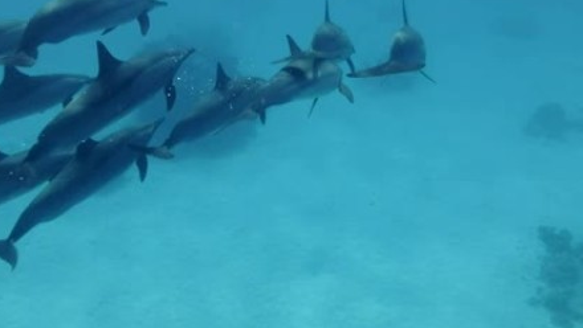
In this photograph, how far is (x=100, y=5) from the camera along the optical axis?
572cm

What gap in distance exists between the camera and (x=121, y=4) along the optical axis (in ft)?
19.2

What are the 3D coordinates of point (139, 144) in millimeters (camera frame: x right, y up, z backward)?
(-1268, 160, -5264)

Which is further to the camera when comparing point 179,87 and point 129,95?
point 179,87

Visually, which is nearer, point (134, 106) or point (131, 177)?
point (134, 106)

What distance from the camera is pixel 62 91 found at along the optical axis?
5.91m

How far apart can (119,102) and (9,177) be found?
138 cm

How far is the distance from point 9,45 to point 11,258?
2.03 meters

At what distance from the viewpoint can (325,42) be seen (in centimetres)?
746

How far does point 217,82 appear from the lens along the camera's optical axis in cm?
597

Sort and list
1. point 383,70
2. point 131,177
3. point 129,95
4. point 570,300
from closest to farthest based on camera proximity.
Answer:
point 129,95 < point 383,70 < point 570,300 < point 131,177

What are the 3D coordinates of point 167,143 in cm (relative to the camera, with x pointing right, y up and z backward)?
(-108, 18, -550)

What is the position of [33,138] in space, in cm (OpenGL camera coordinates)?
(-1168, 116, -2829)

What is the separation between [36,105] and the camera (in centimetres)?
589

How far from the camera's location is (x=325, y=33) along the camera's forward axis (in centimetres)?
749

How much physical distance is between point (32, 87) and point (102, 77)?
3.39 ft

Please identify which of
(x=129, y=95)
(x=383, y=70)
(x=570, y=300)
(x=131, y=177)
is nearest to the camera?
(x=129, y=95)

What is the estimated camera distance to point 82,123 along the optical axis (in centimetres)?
509

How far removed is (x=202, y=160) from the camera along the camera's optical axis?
77.7 ft

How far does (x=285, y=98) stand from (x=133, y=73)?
5.74ft

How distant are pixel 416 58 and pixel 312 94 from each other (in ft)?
4.42

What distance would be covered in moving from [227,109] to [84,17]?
1.55 meters

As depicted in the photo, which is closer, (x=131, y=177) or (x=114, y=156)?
(x=114, y=156)
